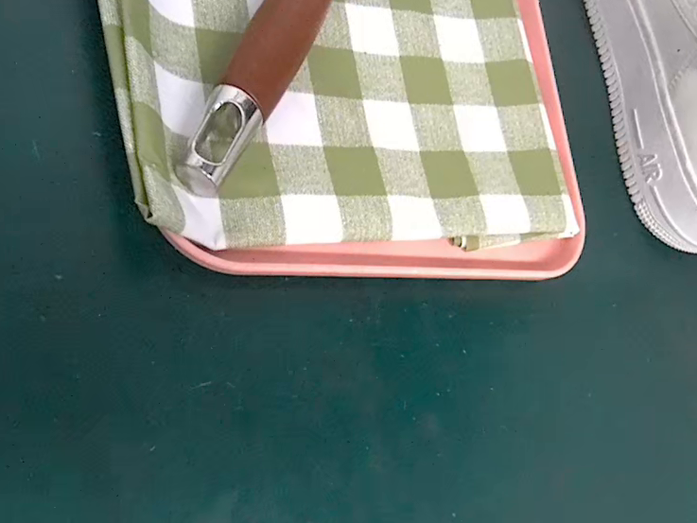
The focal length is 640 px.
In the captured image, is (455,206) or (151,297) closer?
(151,297)

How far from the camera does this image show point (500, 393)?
28.0cm

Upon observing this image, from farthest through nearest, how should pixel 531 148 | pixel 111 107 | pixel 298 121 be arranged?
pixel 531 148, pixel 298 121, pixel 111 107

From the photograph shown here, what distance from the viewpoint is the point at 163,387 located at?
0.720 feet

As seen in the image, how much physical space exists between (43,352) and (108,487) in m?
0.047

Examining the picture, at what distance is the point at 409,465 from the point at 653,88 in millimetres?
244

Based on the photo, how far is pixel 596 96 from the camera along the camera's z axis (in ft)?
1.263

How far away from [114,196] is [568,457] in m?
0.221

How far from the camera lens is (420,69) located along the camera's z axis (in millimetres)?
308

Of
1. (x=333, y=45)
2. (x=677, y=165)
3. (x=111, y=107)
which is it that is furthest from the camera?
(x=677, y=165)

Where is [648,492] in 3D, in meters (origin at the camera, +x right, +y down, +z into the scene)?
(0.147, 0.106, 0.298)

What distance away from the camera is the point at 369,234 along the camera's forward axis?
0.263 metres

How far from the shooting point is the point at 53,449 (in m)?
0.198

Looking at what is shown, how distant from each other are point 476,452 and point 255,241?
0.407ft

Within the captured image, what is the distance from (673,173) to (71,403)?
31.6 cm

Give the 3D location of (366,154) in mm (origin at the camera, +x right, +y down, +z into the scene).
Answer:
(8, -40, 277)

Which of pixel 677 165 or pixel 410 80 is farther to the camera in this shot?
pixel 677 165

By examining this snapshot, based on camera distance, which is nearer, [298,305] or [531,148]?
[298,305]

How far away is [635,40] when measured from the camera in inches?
14.71

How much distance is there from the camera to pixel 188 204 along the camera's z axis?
238 mm

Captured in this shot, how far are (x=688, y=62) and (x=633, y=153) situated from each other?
0.048m

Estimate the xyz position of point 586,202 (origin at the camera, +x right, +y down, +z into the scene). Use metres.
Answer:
(0.129, -0.027, 0.351)

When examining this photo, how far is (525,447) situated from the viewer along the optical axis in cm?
27.6
